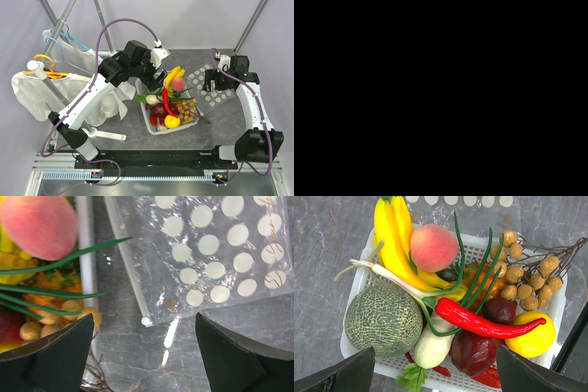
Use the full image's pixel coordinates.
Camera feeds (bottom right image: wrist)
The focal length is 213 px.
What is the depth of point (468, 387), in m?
0.365
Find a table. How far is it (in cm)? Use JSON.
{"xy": [304, 275], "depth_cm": 48.6}
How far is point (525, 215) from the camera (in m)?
0.464
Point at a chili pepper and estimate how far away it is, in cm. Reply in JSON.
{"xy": [488, 322], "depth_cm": 29.4}
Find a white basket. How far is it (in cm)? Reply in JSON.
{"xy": [476, 390], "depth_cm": 36.1}
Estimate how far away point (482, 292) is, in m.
0.340
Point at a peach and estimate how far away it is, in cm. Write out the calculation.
Position in the image: (434, 246)
Opposite edges: (412, 235), (452, 261)
Apparent size = √((452 − 412)² + (261 − 235)²) = 48 px
Actual size ≈ 7.3 cm
Distance from the camera = focal length × actual size ÷ apparent size = 213 × 7.3 ÷ 48 = 32.4 cm
